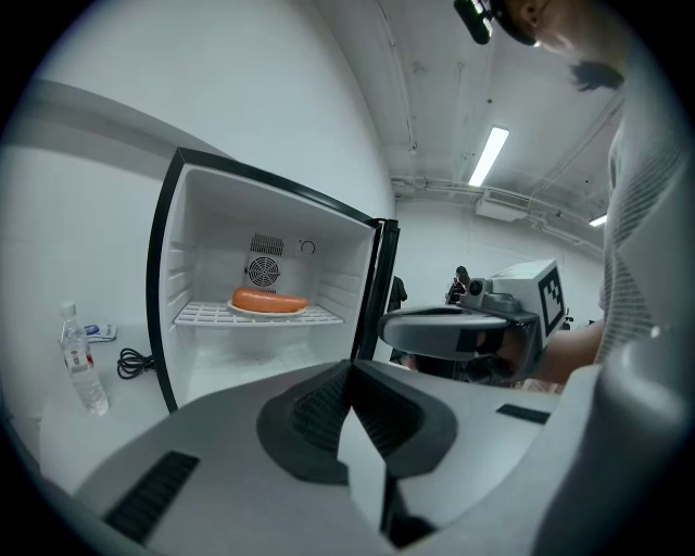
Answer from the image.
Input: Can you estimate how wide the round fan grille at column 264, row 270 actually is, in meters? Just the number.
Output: 0.081
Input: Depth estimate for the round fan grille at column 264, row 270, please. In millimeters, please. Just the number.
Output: 422
